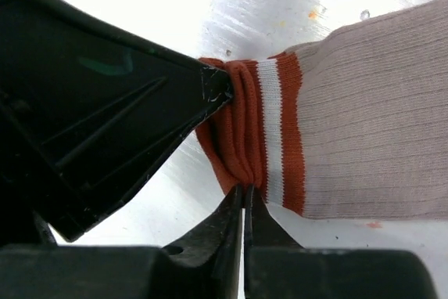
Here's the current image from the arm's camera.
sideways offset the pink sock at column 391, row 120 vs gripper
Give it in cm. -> right 5.8
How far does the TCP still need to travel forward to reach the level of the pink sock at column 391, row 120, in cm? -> 0.6
